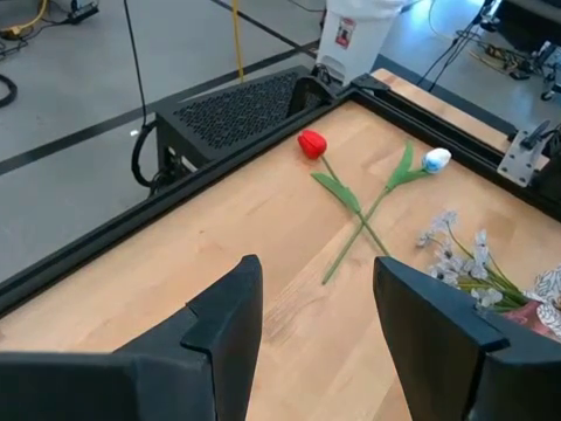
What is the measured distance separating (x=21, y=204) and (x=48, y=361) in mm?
1825

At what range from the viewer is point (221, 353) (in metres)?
0.06

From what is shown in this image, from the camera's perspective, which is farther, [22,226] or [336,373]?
[22,226]

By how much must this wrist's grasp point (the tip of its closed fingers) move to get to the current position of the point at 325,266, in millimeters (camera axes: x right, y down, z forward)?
(43, 46, 342)

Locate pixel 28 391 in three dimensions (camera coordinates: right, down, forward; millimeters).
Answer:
(-24, 17, 35)

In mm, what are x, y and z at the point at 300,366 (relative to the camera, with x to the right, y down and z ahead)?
(20, 151, 363)

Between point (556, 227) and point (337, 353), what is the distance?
46.0cm

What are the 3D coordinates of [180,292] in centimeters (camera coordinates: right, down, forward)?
(-10.3, 8.5, 39.0)

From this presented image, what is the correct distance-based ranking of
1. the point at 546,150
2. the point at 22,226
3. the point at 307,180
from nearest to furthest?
1. the point at 307,180
2. the point at 546,150
3. the point at 22,226

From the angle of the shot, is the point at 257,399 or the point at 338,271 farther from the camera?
the point at 338,271

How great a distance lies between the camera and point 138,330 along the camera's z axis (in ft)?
1.17

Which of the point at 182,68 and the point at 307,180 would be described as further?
the point at 182,68

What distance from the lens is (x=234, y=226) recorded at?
463 mm

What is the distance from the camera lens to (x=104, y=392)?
0.04 metres

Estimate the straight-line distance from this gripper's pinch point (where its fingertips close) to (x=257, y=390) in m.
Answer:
0.27

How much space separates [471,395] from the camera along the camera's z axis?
60 mm

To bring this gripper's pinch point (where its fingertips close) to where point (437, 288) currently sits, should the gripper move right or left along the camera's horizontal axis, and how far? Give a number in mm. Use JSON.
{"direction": "right", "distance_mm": 23}

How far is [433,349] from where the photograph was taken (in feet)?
0.24

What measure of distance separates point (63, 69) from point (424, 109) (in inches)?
88.47

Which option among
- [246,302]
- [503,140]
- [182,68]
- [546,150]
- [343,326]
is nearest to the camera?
[246,302]

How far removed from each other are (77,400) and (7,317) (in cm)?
38.6

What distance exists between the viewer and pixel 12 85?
6.667ft

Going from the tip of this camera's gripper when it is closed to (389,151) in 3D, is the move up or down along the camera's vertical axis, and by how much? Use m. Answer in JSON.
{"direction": "up", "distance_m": 0.121}

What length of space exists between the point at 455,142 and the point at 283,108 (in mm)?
583

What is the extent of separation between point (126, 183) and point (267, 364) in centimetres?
153.7

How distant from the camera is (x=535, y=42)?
105.6 centimetres

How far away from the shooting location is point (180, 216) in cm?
45.6
